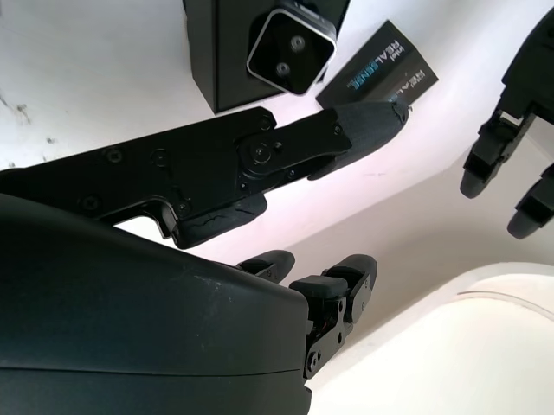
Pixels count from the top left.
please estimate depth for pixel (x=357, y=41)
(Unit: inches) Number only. 11.7
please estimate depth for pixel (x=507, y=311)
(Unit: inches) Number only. 39.7
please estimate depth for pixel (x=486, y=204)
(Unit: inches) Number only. 41.5
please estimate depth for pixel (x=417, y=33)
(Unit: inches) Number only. 13.2
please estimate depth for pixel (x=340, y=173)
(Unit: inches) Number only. 21.8
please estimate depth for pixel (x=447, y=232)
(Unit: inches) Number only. 42.9
